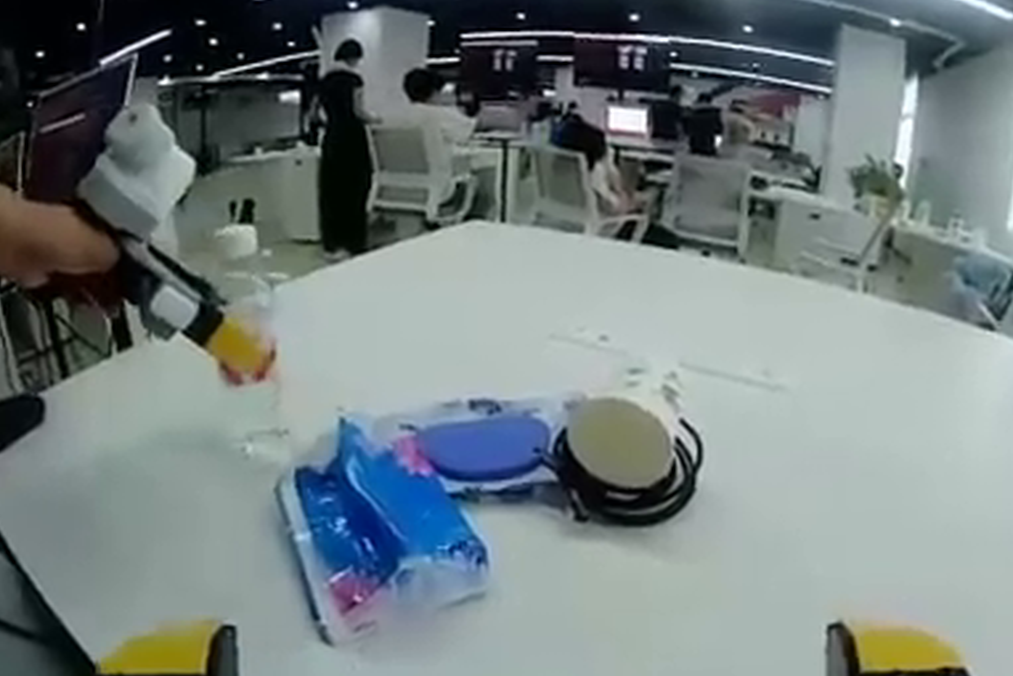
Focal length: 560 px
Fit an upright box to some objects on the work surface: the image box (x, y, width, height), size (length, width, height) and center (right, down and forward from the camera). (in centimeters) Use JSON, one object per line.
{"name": "blue plastic package", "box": [278, 419, 213, 225], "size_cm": [12.5, 9.4, 4.8], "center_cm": [-7.9, 10.9, 30.6]}

